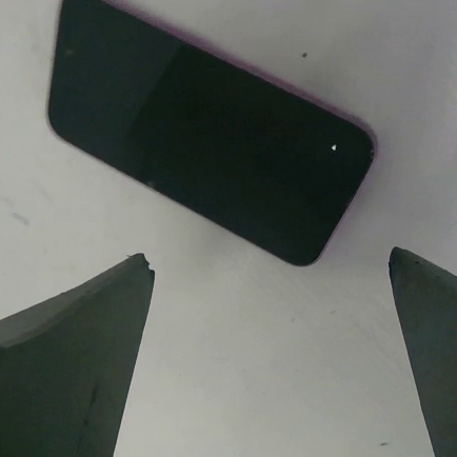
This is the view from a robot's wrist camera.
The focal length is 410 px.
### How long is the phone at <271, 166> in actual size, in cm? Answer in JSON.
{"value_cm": 15.0}

